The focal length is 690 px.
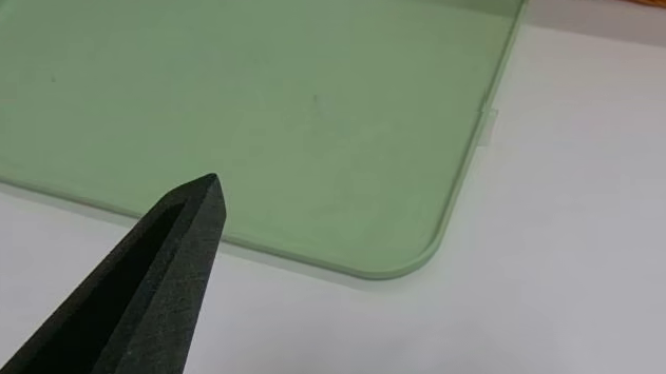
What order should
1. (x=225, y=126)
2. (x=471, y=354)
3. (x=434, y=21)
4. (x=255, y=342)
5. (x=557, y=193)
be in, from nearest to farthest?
(x=471, y=354)
(x=255, y=342)
(x=557, y=193)
(x=225, y=126)
(x=434, y=21)

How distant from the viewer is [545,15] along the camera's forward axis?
465mm

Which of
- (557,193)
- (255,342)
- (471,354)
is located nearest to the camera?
(471,354)

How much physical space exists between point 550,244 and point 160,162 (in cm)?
23.4

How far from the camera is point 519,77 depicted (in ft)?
1.417

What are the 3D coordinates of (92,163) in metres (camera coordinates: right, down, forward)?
(-0.143, -0.013, 0.436)

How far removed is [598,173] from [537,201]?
0.042 metres

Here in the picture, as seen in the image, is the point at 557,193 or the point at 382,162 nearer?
the point at 557,193

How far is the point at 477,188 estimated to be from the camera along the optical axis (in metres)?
0.384

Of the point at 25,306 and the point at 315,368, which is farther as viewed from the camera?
the point at 25,306

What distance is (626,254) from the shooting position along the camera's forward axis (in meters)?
0.344

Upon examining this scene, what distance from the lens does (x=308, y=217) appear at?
388 mm

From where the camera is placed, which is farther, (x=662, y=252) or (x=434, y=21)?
(x=434, y=21)

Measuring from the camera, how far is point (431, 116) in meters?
0.420

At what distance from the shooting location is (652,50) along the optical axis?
43.2 cm

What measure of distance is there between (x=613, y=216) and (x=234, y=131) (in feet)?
0.758

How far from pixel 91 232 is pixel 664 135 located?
0.337m

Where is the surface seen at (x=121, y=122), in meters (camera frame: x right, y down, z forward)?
(-0.130, -0.040, 0.454)

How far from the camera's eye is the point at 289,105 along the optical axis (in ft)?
1.452

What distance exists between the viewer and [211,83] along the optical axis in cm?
46.4

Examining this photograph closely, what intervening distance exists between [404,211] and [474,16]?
0.554 feet

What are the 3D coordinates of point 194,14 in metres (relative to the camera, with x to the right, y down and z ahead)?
(-0.096, -0.122, 0.509)
